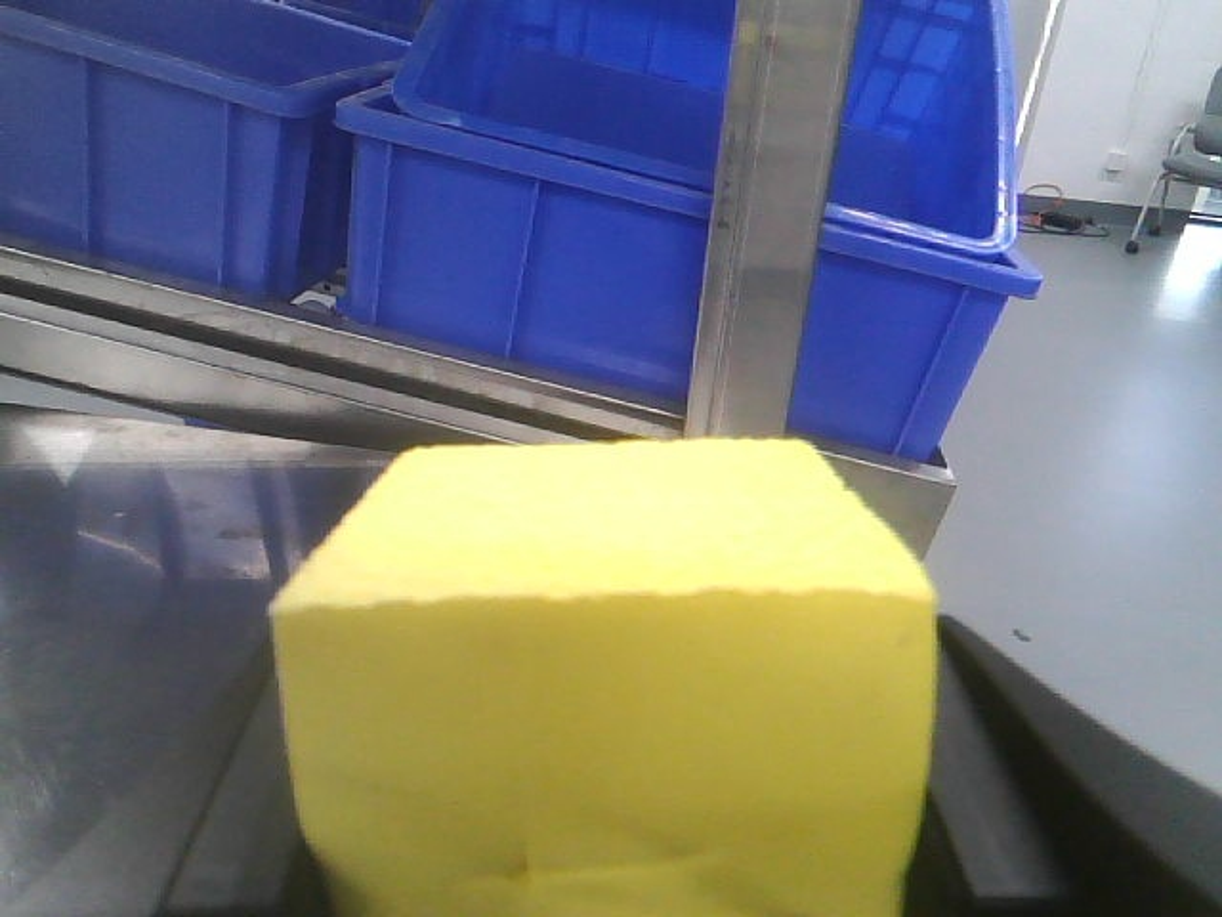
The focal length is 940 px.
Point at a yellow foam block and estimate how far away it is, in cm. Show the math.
Position in the image: (596, 679)
Endpoints: (281, 679), (932, 679)
Apparent span = 932 - 281 = 651 px
Actual span ~ 5.3 cm
Depth = focal length * actual span / apparent span = 940 * 5.3 / 651 = 7.7 cm
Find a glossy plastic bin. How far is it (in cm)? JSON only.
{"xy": [172, 144], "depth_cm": 63.6}
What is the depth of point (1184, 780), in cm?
8.1
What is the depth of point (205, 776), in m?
0.086
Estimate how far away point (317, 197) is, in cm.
68.0
